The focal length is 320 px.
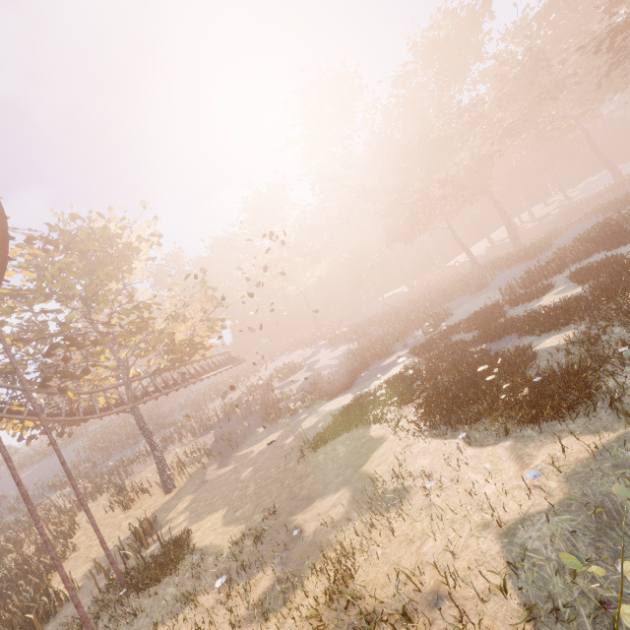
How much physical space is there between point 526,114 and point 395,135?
18223 millimetres

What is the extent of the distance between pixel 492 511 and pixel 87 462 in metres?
46.7

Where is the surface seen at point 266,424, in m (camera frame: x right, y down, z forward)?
(-4.00, 9.02, 25.88)

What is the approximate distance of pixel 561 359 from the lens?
30.0 ft

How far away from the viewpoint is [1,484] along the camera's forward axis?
42562mm

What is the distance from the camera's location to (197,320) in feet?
77.2

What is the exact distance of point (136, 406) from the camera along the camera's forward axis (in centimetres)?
2247

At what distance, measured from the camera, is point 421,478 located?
8.16 m

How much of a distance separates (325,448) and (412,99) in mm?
52409

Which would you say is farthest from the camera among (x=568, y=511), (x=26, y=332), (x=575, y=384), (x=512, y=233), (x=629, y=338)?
(x=512, y=233)

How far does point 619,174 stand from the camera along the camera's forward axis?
54.5 metres

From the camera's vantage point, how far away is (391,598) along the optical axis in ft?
18.2

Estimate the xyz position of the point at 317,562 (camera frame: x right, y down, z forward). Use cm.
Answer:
(6, 626, 797)

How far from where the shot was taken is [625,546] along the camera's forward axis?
4.70 m

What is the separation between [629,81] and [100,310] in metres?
67.8

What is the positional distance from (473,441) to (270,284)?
4568 cm

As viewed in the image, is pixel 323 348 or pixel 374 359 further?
pixel 323 348

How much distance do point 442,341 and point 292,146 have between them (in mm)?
48005

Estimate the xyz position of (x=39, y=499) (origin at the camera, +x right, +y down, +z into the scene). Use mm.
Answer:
(-28005, 18787, 32062)

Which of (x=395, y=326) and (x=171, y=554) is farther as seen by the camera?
(x=395, y=326)

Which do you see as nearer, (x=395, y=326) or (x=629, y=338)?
(x=629, y=338)

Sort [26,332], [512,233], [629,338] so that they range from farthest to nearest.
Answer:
[512,233], [26,332], [629,338]

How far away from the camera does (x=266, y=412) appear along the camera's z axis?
1059 inches
